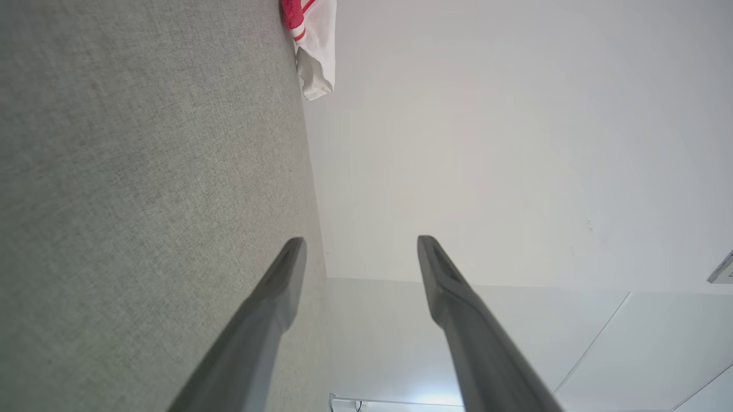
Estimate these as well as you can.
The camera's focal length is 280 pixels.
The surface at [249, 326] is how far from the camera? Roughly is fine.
Approximately 65mm.
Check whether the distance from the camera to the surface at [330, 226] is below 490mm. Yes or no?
No.
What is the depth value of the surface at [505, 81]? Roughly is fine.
Approximately 514mm.
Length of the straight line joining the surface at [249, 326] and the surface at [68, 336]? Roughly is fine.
Approximately 97mm.
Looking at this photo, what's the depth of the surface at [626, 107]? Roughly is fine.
Approximately 516mm.
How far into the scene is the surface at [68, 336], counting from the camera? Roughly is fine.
Approximately 100mm.
